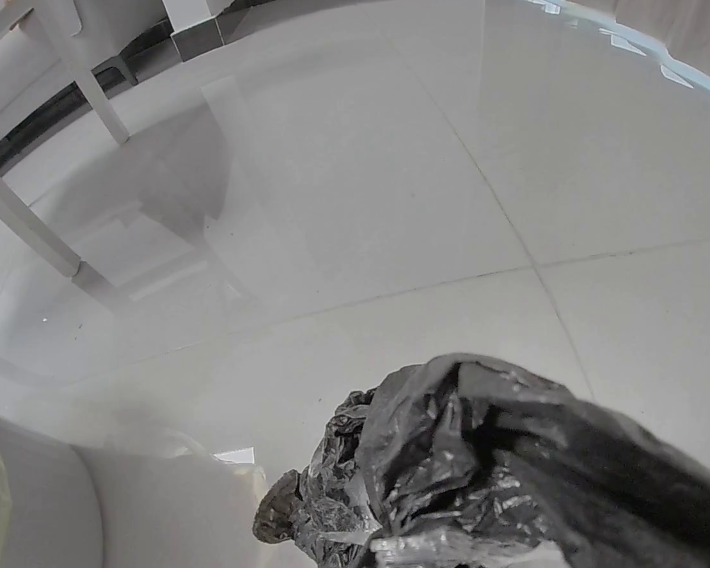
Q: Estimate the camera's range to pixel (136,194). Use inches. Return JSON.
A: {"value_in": 18.3}
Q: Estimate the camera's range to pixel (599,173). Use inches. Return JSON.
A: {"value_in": 12.8}
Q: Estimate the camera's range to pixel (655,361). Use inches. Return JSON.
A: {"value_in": 7.5}
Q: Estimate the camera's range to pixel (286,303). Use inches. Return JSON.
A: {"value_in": 11.2}
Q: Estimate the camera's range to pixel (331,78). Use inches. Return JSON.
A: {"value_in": 22.2}
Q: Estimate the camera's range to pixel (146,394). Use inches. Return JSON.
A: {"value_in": 10.3}
